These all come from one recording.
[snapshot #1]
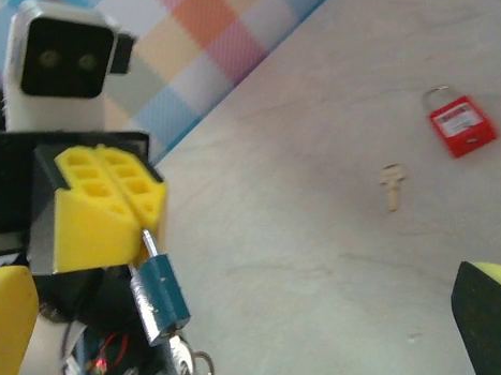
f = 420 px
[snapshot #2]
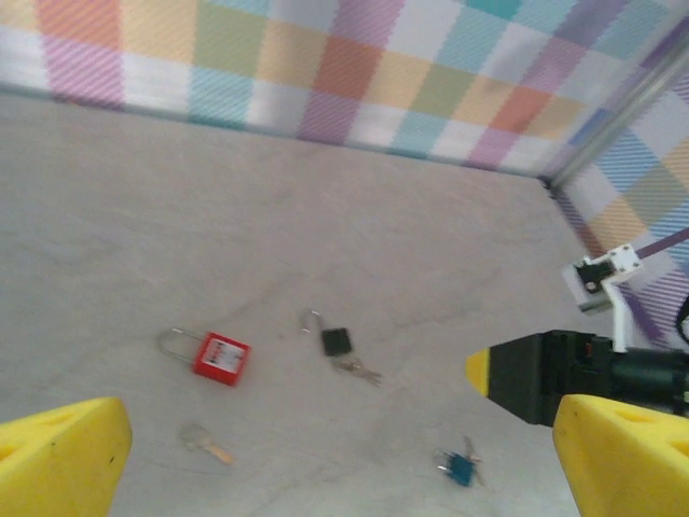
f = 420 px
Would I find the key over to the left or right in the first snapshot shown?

right

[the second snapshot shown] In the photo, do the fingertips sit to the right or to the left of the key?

right

